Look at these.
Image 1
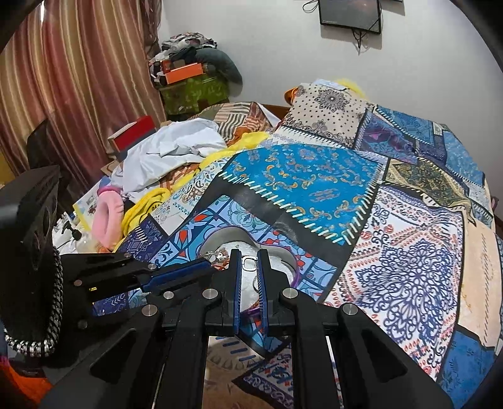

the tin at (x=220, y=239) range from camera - 20.3 centimetres
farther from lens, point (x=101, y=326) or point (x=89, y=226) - point (x=89, y=226)
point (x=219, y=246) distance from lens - 20.1 centimetres
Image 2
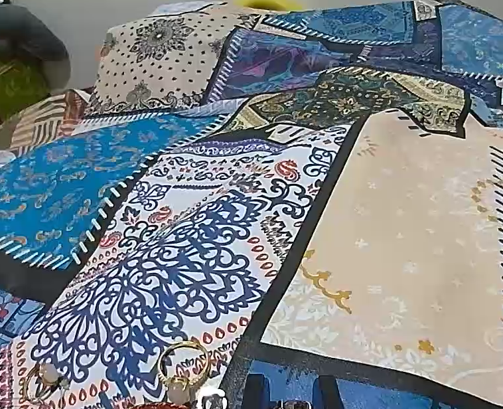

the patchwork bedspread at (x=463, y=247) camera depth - 18.4 centimetres
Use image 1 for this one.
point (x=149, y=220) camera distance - 33.9 centimetres
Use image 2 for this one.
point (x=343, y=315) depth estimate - 14.6 centimetres
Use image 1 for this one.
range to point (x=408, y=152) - 40.8 centimetres
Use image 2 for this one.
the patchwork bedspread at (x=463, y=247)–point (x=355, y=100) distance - 25.6 centimetres
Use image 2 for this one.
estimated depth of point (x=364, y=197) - 20.6 centimetres
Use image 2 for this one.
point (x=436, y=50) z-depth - 56.3 centimetres
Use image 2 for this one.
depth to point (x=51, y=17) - 149.4 centimetres
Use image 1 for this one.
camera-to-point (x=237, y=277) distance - 9.3 centimetres
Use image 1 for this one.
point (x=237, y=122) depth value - 90.7 centimetres
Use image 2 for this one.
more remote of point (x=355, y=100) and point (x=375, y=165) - point (x=355, y=100)
